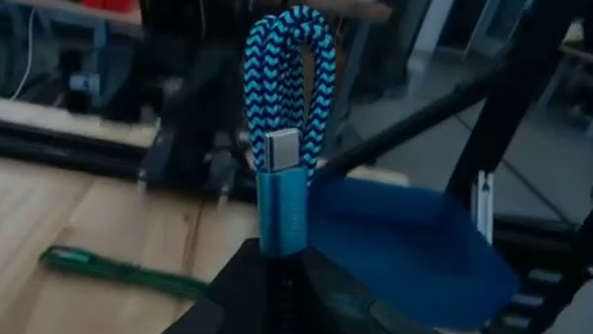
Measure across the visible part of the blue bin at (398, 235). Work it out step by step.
True span ~ 23.1 cm
Edges: (332, 183), (496, 311)
Apparent span = sqrt((496 - 332)**2 + (311 - 183)**2) = 208 px
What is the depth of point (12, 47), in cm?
293.9
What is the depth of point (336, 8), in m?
1.857
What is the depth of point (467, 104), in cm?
51.2
